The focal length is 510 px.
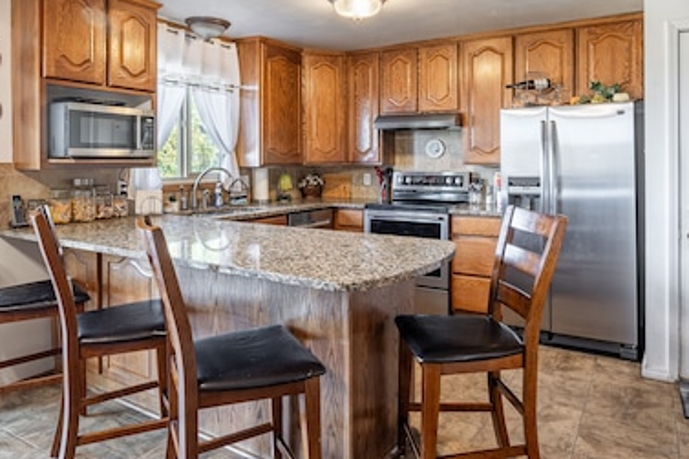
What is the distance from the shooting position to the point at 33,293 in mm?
2583

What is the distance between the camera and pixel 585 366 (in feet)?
10.7

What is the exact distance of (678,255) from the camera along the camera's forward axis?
9.53 feet

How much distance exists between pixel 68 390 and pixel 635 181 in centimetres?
324

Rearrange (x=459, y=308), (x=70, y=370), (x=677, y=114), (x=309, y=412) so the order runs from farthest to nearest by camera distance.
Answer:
(x=459, y=308)
(x=677, y=114)
(x=70, y=370)
(x=309, y=412)

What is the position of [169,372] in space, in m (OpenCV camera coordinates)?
(-0.63, 0.50, 1.95)

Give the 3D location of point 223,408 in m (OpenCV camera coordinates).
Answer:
(-0.52, 0.77, 2.36)

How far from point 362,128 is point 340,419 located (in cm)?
323

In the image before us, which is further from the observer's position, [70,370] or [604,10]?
[604,10]

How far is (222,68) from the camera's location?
13.5 feet

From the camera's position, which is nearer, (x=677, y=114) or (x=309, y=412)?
(x=309, y=412)

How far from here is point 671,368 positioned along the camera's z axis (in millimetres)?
3002

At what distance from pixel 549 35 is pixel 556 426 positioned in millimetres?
2746

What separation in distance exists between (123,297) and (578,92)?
3.32m

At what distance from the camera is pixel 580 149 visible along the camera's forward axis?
10.9 feet

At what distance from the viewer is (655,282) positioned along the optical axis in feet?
9.80

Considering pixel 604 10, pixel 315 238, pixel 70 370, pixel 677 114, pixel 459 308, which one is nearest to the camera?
pixel 70 370

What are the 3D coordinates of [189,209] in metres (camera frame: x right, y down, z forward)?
(-1.20, -0.18, 4.05)

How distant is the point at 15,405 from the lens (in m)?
2.85

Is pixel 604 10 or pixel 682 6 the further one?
pixel 604 10

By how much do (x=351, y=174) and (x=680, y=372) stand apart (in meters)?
3.22

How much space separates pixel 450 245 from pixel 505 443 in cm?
78

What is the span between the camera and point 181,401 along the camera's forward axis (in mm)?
1544
